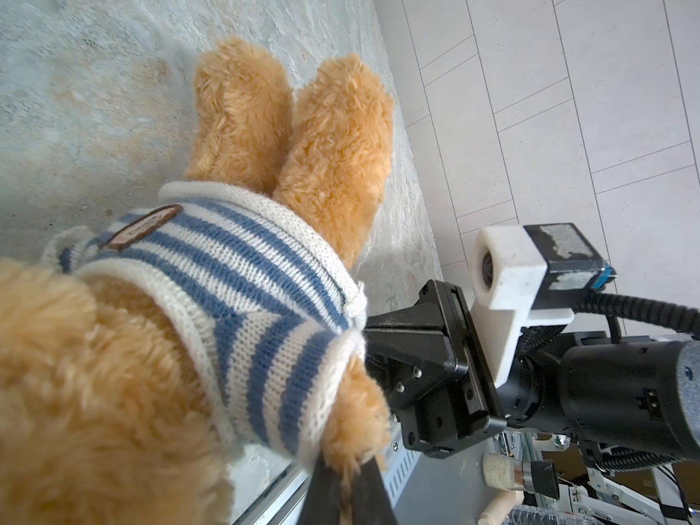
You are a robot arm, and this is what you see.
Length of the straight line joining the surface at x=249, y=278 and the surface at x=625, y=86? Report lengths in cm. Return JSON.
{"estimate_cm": 75.5}
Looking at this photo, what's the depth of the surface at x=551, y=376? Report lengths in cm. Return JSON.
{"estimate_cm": 19.8}
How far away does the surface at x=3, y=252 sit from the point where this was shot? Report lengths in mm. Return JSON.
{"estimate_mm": 140}
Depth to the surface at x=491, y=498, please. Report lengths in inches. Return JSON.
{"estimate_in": 24.7}
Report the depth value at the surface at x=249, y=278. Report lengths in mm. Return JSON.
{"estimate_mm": 100}
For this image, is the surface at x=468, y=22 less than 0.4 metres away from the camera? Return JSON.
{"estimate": false}
